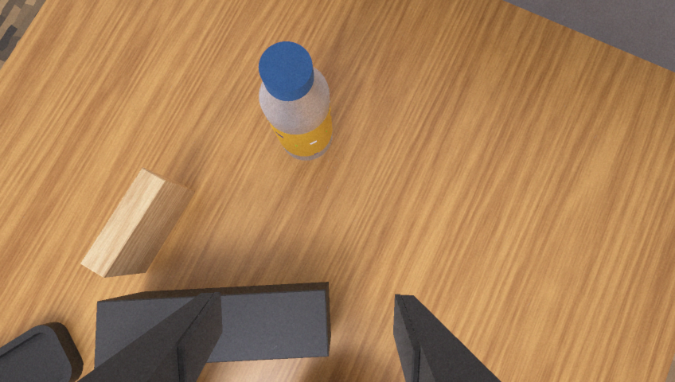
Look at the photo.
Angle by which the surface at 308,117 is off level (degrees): 68 degrees
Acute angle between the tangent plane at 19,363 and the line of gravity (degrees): 90 degrees
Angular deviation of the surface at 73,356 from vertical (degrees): 0 degrees
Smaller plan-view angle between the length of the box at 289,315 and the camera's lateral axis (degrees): 3 degrees
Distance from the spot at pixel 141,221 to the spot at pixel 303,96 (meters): 0.150m
